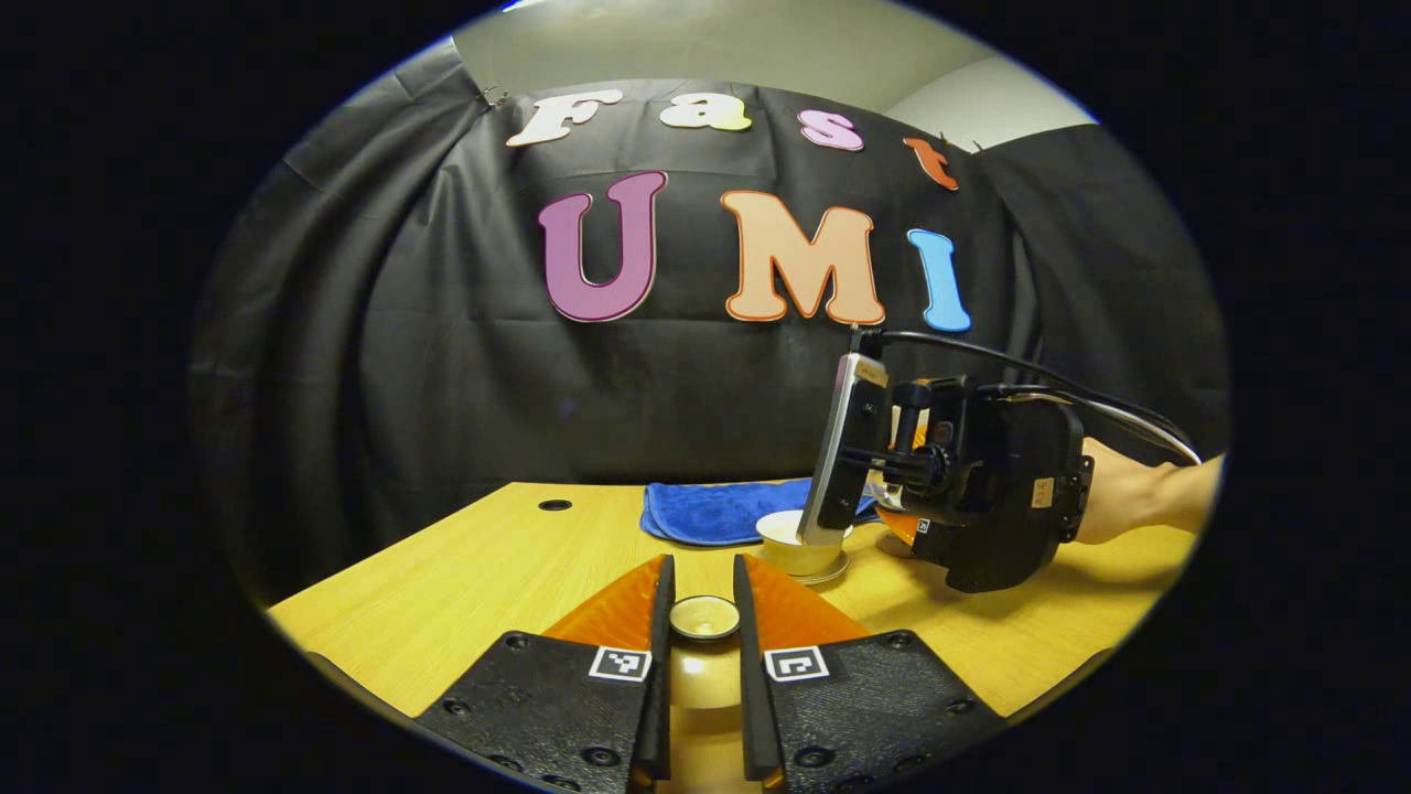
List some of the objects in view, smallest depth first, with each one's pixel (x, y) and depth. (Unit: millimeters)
- blue towel: [712, 515]; 405 mm
- purple letter U: [578, 299]; 588 mm
- orange letter M: [771, 238]; 596 mm
- blue letter I: [945, 311]; 651 mm

